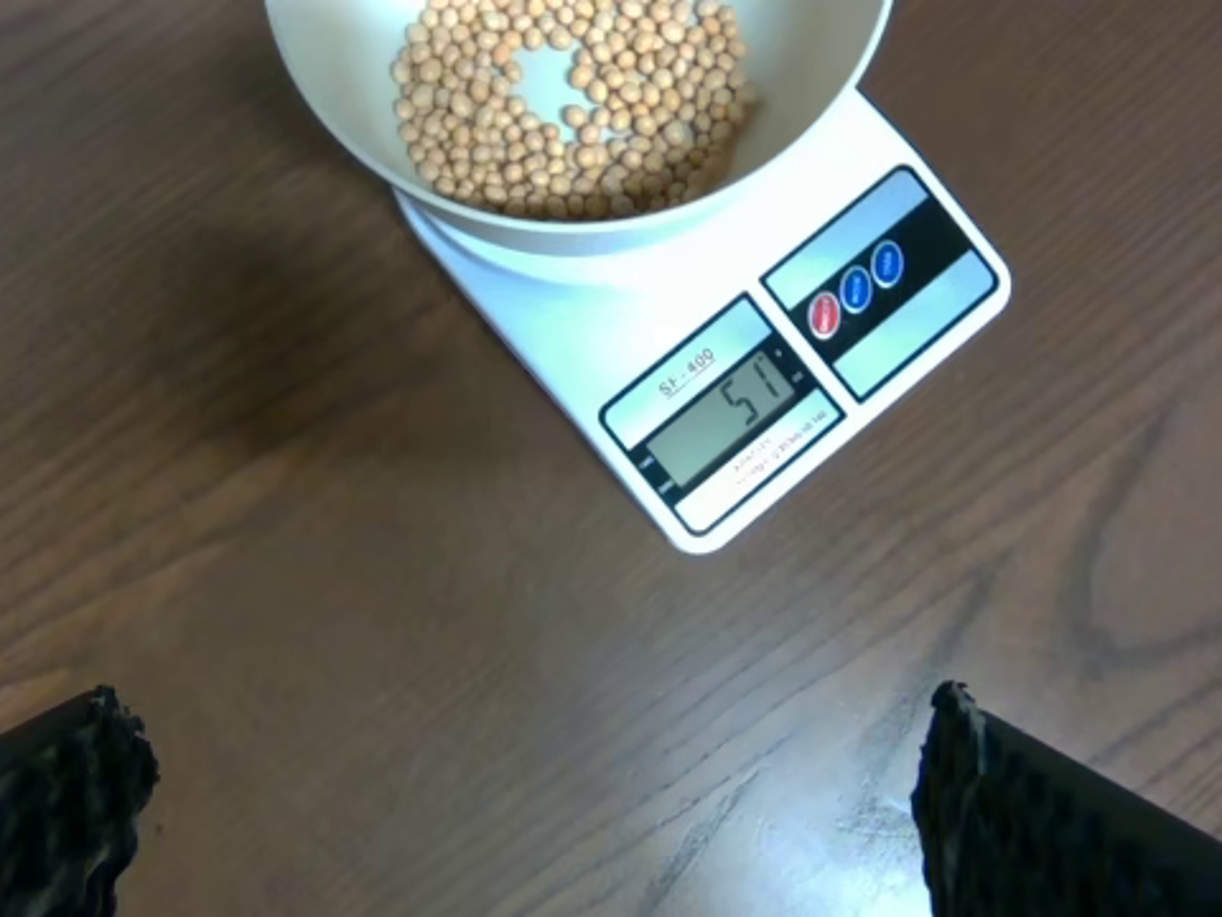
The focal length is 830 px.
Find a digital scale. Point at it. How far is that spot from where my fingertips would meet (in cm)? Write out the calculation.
Where the fingertips would meet: pixel (531, 751), depth ≈ 9.5 cm
Digital scale: pixel (721, 345), depth ≈ 28.6 cm
Forward = object depth - fingertip depth = 28.6 - 9.5 = 19.1 cm
Right of the fingertips ≈ 6.4 cm
Down from the fingertips ≈ -7.3 cm
Straight-line distance = sqrt(forward^2 + right^2 + down^2) = sqrt(19.1^2 + 6.4^2 + (-7.3)^2) = 21.4 cm
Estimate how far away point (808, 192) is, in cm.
29.1
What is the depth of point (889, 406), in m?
0.30
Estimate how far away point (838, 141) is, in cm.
29.3
